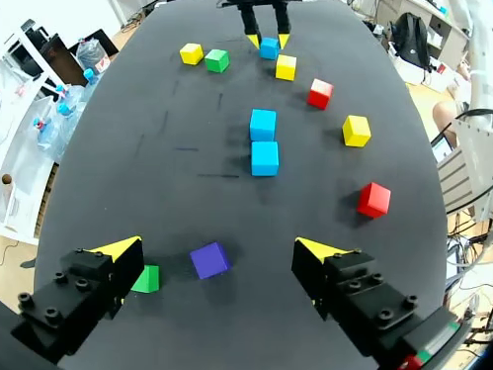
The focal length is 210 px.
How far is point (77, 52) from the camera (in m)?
1.466
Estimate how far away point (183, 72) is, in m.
0.360
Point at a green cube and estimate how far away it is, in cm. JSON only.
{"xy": [217, 60], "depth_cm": 31.8}
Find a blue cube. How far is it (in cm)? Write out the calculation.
Location: (265, 162)
Edges: (264, 141), (264, 175)
Size in pixels = 175 - 141 = 34 px
Physical size ≈ 3.8 cm
Depth = focal length × physical size / size in pixels = 210 × 3.8 / 34 = 23.5 cm
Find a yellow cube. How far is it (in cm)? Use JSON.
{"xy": [358, 135], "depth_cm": 21.9}
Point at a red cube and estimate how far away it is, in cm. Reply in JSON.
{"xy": [375, 195], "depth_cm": 18.3}
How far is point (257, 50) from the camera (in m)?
0.357
